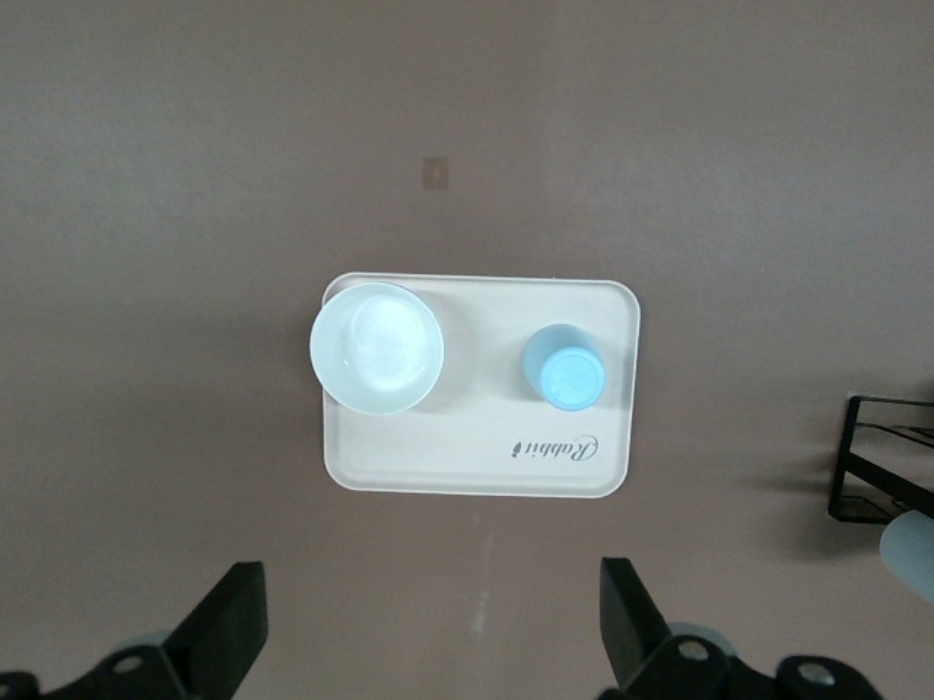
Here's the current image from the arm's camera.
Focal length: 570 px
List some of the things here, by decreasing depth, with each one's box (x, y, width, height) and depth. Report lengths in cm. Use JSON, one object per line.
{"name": "black metal rack", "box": [829, 395, 105, 129], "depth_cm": 58.1}
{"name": "white rectangular tray", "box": [324, 273, 317, 224], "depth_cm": 57.5}
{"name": "white bowl", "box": [309, 283, 135, 131], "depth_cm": 54.4}
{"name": "light blue cup", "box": [522, 324, 84, 87], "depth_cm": 47.1}

